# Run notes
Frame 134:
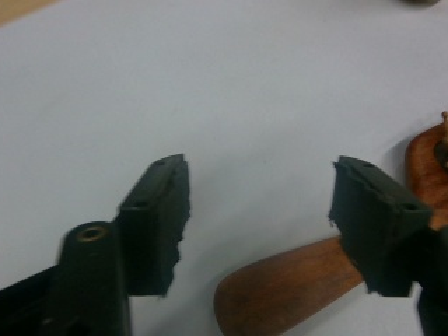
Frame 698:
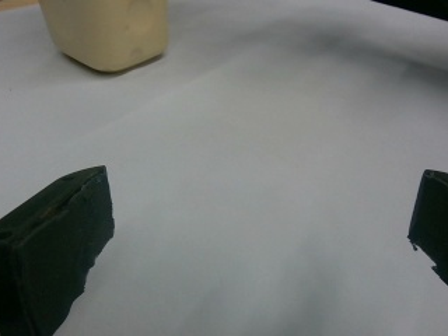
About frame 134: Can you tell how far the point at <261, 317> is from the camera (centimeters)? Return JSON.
{"value_cm": 11.9}
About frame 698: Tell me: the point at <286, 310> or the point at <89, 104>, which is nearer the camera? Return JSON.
{"value": "point at <286, 310>"}
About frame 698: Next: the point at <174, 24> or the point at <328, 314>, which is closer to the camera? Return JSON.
{"value": "point at <328, 314>"}
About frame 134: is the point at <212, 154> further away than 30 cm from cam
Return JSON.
{"value": false}
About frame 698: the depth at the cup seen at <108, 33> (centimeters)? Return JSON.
{"value_cm": 23.4}
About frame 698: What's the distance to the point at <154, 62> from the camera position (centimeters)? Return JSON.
{"value_cm": 28.8}
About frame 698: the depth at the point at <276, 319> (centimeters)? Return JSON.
{"value_cm": 13.2}
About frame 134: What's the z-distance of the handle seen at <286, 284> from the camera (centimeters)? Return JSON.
{"value_cm": 12.4}
